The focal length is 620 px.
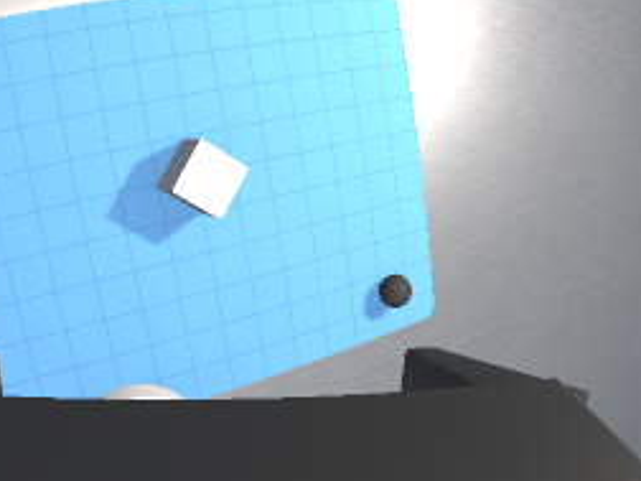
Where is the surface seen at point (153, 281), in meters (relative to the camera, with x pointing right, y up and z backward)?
(-0.116, -0.029, -0.421)

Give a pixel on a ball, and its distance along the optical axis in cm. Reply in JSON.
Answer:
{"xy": [395, 291], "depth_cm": 49.9}

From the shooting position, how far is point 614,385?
0.76m

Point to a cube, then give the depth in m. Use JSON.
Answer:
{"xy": [202, 176], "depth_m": 0.387}

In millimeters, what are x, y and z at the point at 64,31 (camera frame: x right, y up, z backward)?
(-164, 138, -363)

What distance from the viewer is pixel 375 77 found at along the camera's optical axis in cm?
49.0

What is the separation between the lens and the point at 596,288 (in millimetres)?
695

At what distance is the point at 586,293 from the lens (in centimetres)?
68.5

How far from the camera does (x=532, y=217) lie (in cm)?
61.3

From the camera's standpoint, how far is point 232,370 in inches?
18.23

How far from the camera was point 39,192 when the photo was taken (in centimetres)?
37.1

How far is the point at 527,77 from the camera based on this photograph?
1.915ft
